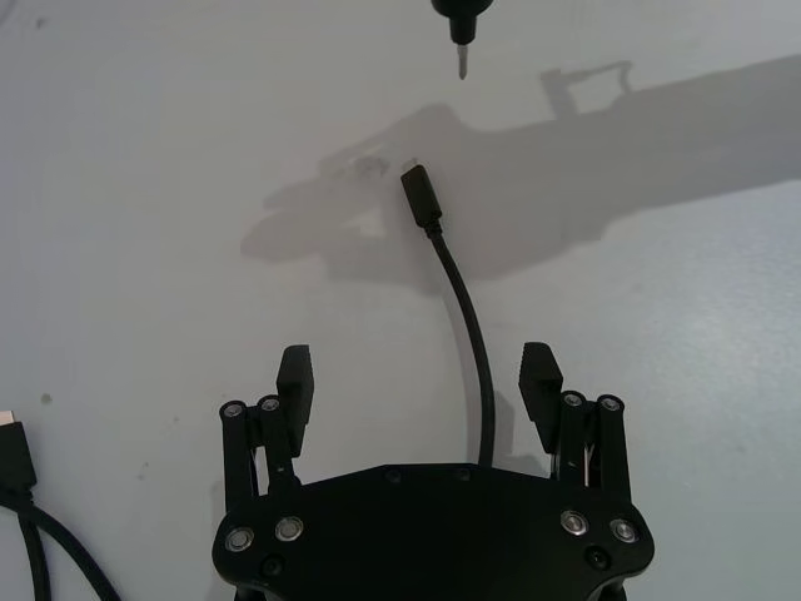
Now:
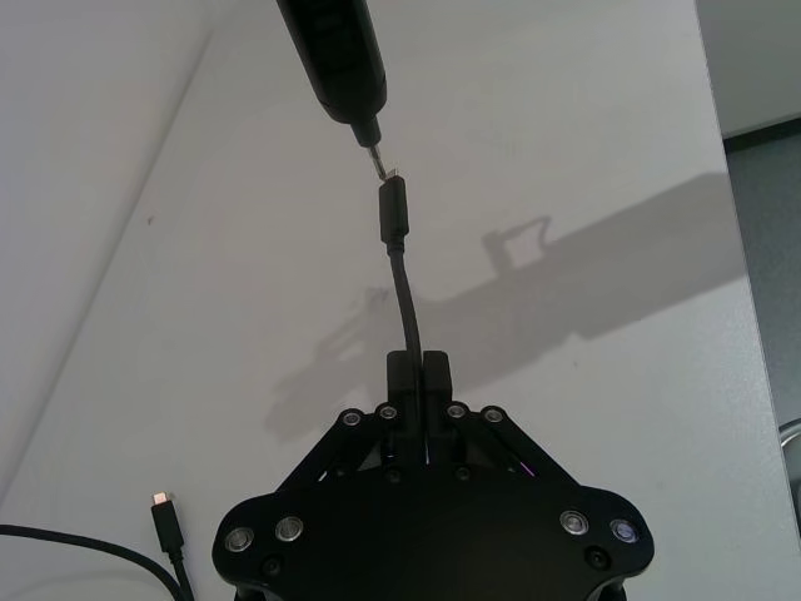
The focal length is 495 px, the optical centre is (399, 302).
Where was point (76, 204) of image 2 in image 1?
out of view
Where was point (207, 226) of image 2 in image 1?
[142, 41]
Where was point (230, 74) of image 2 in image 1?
out of view
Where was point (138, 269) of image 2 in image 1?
[32, 80]
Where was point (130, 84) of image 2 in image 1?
out of view
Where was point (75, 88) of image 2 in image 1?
out of view
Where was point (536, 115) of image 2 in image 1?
out of view
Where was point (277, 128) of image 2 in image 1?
out of view
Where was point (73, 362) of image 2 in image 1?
out of view
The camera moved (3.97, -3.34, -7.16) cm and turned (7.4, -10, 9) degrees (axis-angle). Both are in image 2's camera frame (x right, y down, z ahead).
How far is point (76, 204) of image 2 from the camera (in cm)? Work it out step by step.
Same point in image 1: out of view, so can't triangulate
Depth ≈ 44.1 cm
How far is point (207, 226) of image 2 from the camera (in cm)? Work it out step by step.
Same point in image 1: (142, 41)
Lens distortion: small
With the camera's turn undone = (142, 41) rotated by (-7.4, 10, -9) degrees = (225, 164)
Parallax in y = 164 − 226 = -62 px
Pixels from centre = 164 − 302 = -138 px
Depth = (focal length × move down − pixels from centre × move ahead) / parallax = (495 × (-3.34) − (-138) × (-7.16)) / (-62) = (-1653.3 − 988.08) / (-62) = -2641.38 / (-62) = 42.6 cm
